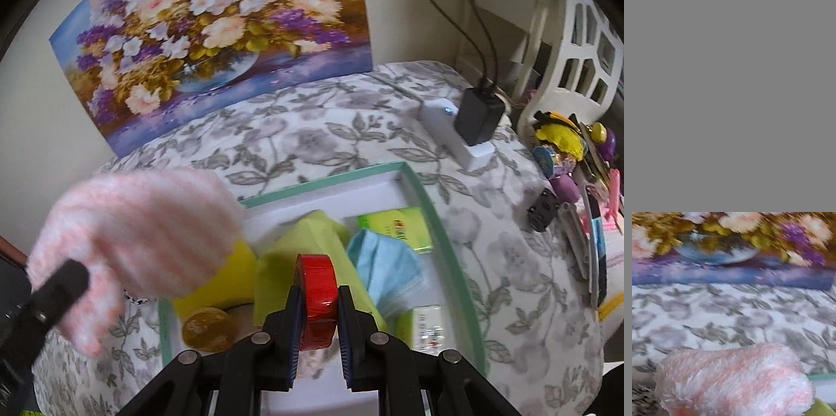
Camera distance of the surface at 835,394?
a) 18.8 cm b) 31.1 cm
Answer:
b) 31.1 cm
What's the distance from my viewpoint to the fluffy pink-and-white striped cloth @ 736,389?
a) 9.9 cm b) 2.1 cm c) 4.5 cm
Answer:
a) 9.9 cm
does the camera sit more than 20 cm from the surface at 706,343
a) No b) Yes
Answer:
b) Yes
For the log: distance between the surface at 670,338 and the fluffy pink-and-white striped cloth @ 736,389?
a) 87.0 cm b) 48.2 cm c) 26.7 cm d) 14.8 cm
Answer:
c) 26.7 cm
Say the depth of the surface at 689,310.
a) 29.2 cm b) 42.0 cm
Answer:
b) 42.0 cm
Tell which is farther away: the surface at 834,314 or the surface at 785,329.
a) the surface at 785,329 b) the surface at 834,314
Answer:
b) the surface at 834,314
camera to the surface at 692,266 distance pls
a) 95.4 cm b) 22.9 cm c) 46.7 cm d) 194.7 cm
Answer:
c) 46.7 cm
